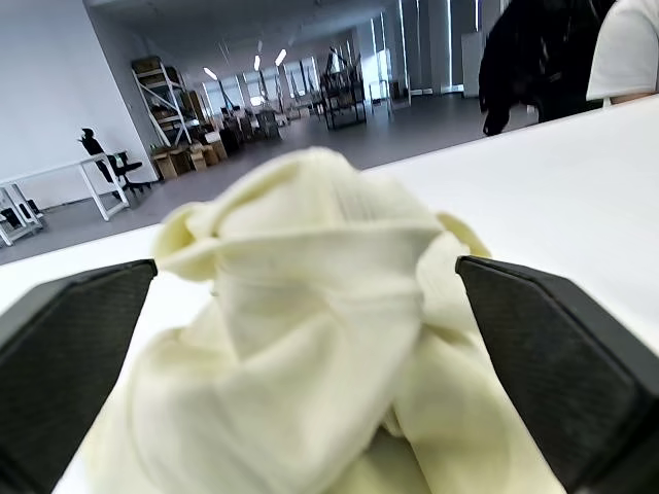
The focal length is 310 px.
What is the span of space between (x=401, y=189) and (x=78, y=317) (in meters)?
0.097

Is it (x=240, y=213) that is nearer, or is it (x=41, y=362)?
(x=41, y=362)

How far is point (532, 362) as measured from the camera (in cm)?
6.5

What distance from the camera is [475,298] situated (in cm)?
8.8

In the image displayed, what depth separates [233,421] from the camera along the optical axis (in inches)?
3.80

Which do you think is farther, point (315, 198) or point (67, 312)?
point (315, 198)

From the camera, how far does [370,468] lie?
0.374ft

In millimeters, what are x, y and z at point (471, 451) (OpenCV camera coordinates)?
(50, 67, 109)

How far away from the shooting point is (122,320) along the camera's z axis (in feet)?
0.263

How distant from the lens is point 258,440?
0.315 ft

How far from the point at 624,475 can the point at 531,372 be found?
0.023m

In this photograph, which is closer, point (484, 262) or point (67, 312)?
point (67, 312)

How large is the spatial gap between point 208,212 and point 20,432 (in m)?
0.067

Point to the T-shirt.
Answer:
(310,329)

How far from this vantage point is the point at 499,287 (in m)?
0.076

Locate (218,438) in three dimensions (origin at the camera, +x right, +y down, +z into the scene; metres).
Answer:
(-0.034, 0.055, 0.096)

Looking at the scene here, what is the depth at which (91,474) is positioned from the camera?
12.9 cm

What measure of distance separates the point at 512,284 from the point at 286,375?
2.72 inches
